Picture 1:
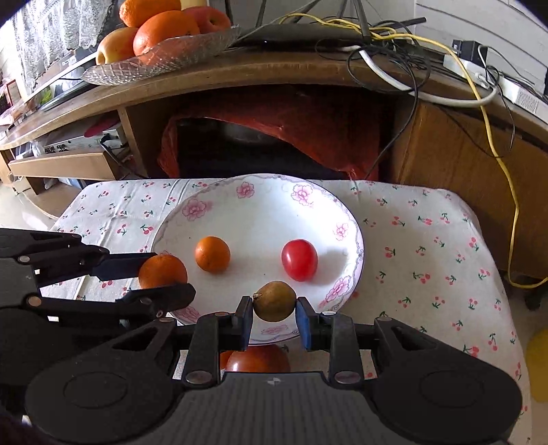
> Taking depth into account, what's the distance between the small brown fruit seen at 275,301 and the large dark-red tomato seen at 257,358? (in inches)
~1.6 in
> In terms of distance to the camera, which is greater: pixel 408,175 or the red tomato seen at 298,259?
pixel 408,175
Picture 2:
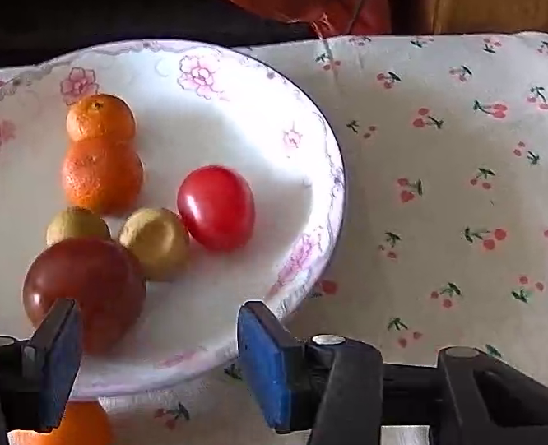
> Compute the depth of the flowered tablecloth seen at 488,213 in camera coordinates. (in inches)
~10.0 in
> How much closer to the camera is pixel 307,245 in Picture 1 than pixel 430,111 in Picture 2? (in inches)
3.4 in
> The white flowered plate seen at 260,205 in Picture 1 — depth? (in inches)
~10.3 in
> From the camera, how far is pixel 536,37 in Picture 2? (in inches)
~12.3 in
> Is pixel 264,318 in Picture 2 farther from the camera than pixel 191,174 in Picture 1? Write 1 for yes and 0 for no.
0
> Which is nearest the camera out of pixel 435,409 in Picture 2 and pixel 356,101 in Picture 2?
pixel 435,409 in Picture 2
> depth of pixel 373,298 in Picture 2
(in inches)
~9.1 in
